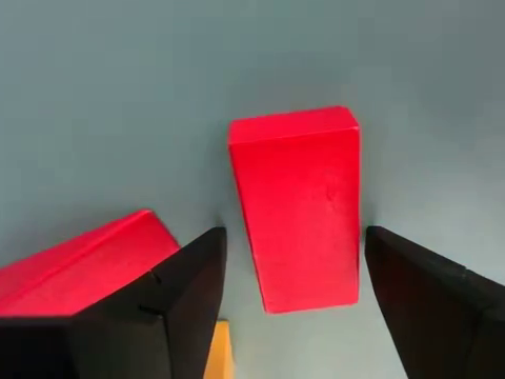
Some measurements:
Operator: To drag the red block located at (293, 148) across to the yellow block located at (221, 361), does it go up or down in the image?
A. up
B. down
Robot: B. down
Operator: hand right of the yellow block located at (221, 361)?
A. Yes
B. No
Robot: A. Yes
